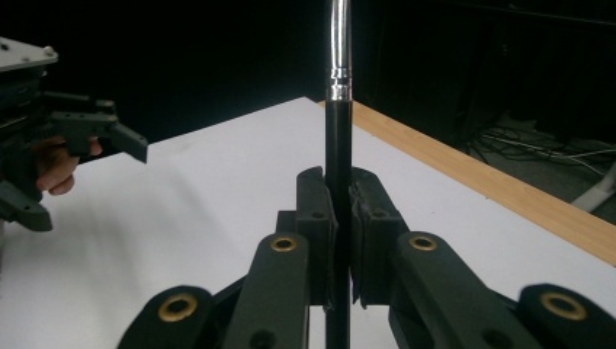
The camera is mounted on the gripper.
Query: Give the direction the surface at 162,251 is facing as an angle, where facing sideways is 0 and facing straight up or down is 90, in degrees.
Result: 90°
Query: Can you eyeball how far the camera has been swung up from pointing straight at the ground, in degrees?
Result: 54°
